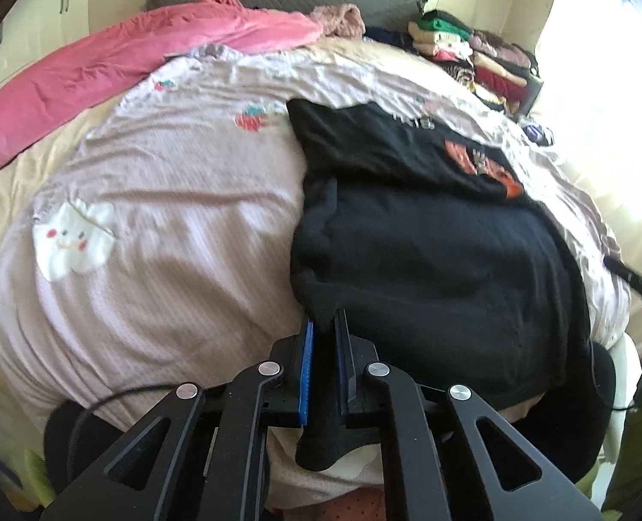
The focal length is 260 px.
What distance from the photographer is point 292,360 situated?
82 millimetres

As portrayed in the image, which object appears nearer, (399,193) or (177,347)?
(177,347)

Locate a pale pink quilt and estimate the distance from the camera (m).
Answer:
[151, 221], 0.190 m

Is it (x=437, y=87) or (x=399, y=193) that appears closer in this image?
(x=399, y=193)

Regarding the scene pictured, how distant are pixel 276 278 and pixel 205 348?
0.07 m

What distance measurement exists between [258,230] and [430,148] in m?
0.27

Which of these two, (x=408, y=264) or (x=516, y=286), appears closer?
(x=408, y=264)

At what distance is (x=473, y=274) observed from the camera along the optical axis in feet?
0.68

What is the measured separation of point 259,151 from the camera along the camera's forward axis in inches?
10.50

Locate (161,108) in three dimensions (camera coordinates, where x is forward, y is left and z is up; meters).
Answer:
(0.321, 0.261, 0.247)

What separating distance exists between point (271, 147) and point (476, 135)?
454mm

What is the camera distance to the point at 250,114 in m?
0.32

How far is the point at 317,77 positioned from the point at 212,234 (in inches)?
16.86

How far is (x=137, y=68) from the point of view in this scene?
1.380ft

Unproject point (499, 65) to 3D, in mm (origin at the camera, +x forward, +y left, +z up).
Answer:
(1127, -1241, 1345)

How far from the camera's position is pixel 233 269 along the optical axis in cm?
17.3

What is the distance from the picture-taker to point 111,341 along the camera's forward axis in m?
0.13

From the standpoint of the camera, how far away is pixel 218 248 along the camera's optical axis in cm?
18.0

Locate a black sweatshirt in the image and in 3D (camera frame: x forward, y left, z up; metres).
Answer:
[429,256], at (0.202, -0.088, 0.003)
